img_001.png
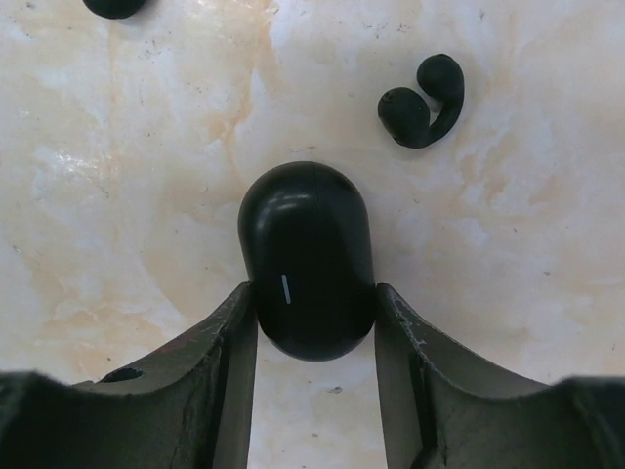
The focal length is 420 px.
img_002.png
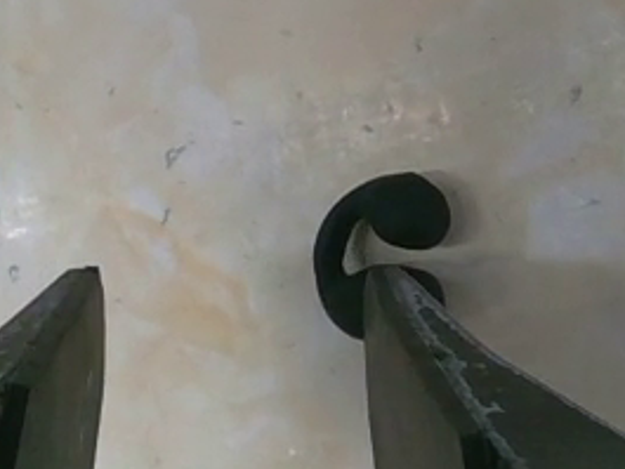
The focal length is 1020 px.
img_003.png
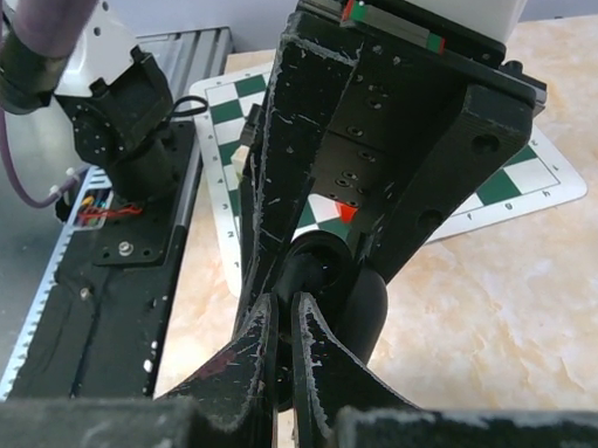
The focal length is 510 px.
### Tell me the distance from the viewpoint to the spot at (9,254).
501 millimetres

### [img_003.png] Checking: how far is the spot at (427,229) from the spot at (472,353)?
244 millimetres

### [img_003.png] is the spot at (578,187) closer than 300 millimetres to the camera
no

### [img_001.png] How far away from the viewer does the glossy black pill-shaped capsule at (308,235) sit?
120 millimetres

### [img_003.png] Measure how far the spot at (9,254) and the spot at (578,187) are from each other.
546 millimetres

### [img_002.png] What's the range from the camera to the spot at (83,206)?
197 millimetres

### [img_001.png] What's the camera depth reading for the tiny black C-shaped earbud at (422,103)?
120 millimetres

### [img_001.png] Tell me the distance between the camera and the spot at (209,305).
155 millimetres

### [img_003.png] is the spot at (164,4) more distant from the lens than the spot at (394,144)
yes

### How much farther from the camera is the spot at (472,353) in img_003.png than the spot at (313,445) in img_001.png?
192 millimetres

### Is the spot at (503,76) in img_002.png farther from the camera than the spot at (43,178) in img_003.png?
no

